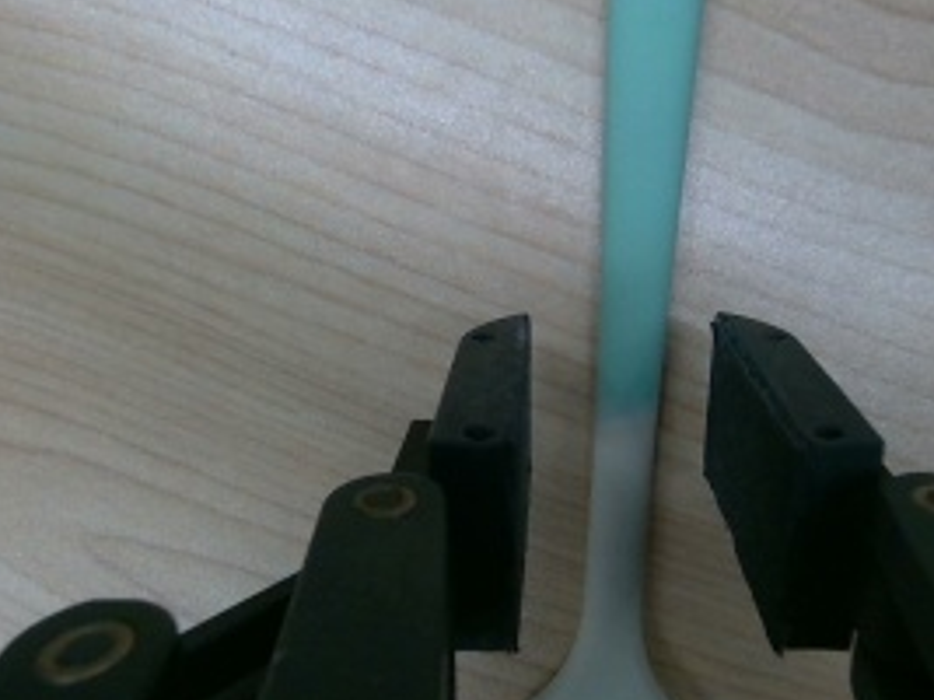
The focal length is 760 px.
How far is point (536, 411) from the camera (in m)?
0.12
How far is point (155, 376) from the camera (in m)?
0.12
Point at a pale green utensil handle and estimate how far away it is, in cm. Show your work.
Pixel: (659, 75)
Opposite edges: (607, 161), (684, 166)
Apparent size = √((684 − 607)² + (166 − 161)²) = 77 px
Actual size ≈ 1.2 cm
Distance = focal length × actual size / apparent size = 760 × 1.2 / 77 = 11.8 cm
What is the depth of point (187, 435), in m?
0.12
